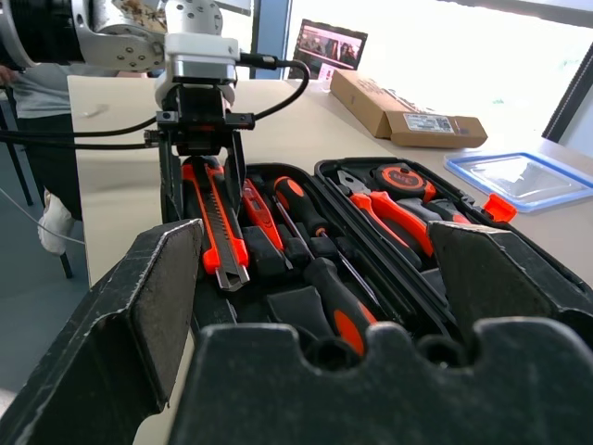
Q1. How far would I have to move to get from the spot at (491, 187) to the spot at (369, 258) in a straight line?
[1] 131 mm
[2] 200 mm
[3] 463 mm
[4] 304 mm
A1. 4

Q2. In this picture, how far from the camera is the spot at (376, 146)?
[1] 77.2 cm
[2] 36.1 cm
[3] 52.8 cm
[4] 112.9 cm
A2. 3

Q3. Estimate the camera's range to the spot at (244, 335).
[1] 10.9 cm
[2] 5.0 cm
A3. 2

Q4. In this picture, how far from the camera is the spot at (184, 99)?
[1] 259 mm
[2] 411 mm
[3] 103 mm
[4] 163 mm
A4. 1

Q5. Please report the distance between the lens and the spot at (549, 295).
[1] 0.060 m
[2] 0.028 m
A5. 1

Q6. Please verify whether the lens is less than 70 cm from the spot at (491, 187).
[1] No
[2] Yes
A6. 2

